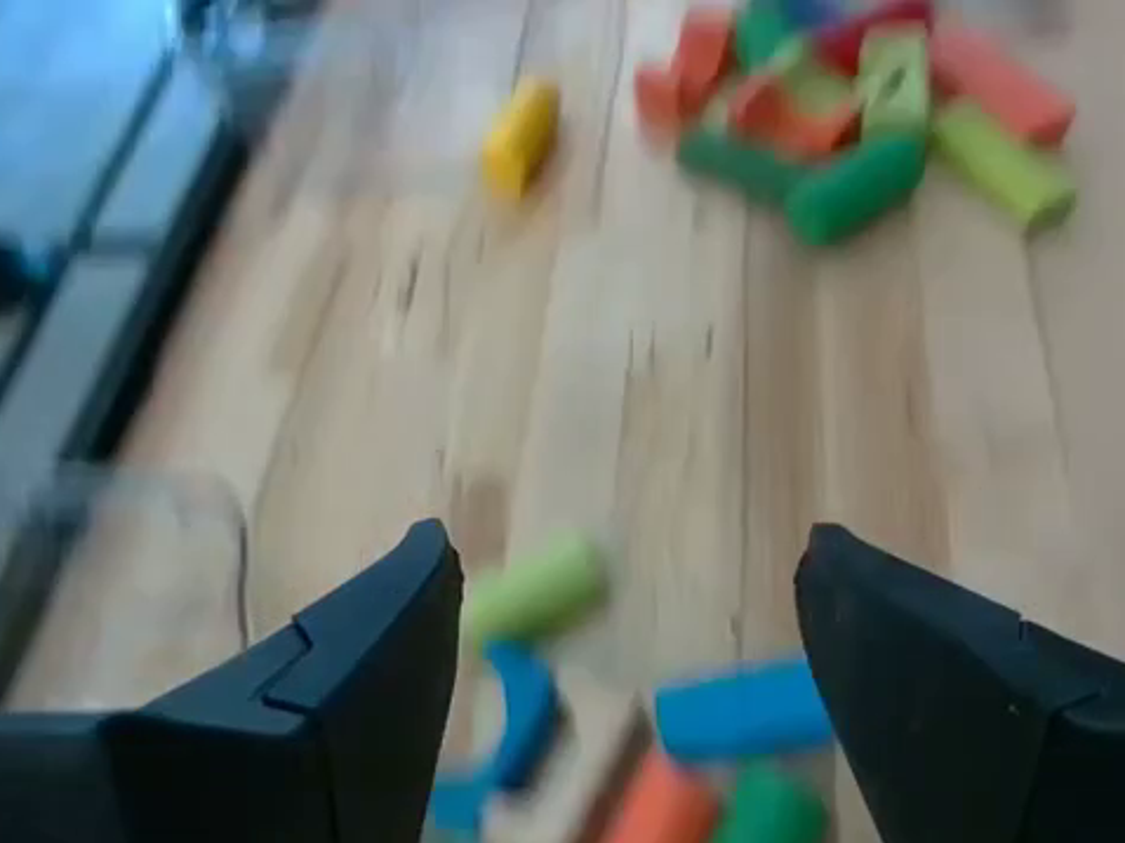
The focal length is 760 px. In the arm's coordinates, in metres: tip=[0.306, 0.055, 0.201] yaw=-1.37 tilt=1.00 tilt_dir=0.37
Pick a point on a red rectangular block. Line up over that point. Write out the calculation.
Red rectangular block: pixel (980, 74)
Where the gripper would land: (723, 793)
Offset right in the picture ~ 0.170 m
Offset up in the picture ~ 0.314 m
Picture right, in the arm's axes = (cos(yaw), sin(yaw)) = (cos(-1.37), sin(-1.37)) = (0.199, -0.980)
Picture up, in the arm's axes = (-sin(yaw), cos(yaw)) = (0.980, 0.199)
Move = offset right * picture right + offset up * picture up = 0.170 * (0.199, -0.980) + 0.314 * (0.980, 0.199) = (0.342, -0.104) m
Target = tip + move = (0.306, 0.055) + (0.342, -0.104) = (0.648, -0.049) m
Distance to move = sqrt(0.342**2 + (-0.104)**2) = 0.357 m
Lined up already (within 0.02 m)? 0.357 >= 0.02, so no
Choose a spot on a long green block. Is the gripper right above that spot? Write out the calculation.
Long green block: pixel (1022, 177)
Where the gripper would land: (723, 793)
Offset right in the picture ~ 0.167 m
Offset up in the picture ~ 0.243 m
Picture right, in the arm's axes = (cos(yaw), sin(yaw)) = (cos(-1.37), sin(-1.37)) = (0.199, -0.980)
Picture up, in the arm's axes = (-sin(yaw), cos(yaw)) = (0.980, 0.199)
Move = offset right * picture right + offset up * picture up = 0.167 * (0.199, -0.980) + 0.243 * (0.980, 0.199) = (0.271, -0.115) m
Target = tip + move = (0.306, 0.055) + (0.271, -0.115) = (0.577, -0.060) m
Distance to move = sqrt(0.271**2 + (-0.115)**2) = 0.294 m
Lined up (within 0.02 m)? 0.294 >= 0.02, so no
